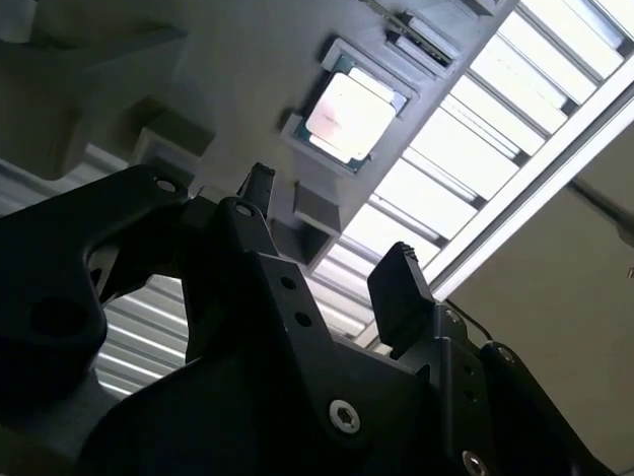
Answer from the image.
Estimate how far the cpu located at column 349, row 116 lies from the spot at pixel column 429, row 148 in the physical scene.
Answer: Around 6.6 centimetres.
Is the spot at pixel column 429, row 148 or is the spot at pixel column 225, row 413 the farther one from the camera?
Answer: The spot at pixel column 429, row 148.
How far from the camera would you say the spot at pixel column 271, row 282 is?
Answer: Around 8.2 centimetres.
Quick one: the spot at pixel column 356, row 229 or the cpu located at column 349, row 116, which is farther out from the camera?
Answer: The spot at pixel column 356, row 229.
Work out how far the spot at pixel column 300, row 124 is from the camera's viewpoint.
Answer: Around 23.7 centimetres.
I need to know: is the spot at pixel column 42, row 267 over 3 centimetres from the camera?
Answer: Yes.
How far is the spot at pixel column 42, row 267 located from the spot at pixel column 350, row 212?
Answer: Around 22.8 centimetres.
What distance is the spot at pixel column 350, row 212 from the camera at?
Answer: Around 28.1 centimetres.
